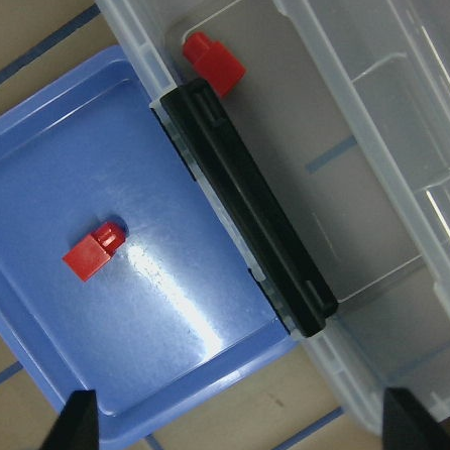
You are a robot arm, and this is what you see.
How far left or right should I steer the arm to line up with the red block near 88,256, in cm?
left by 12.3

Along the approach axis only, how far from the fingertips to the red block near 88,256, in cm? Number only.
27.7

